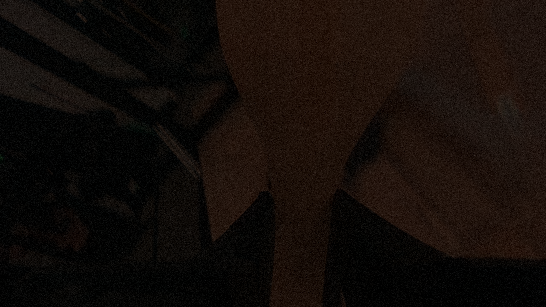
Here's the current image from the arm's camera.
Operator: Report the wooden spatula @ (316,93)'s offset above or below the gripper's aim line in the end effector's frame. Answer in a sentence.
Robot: Aligning the fingers with the wooden spatula @ (316,93), as seen in the wrist camera, takes a vertical move of 4.2 cm up.
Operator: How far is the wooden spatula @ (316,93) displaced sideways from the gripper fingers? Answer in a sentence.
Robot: Taken left-right from the claw, the wooden spatula @ (316,93) is located 0.2 cm right.
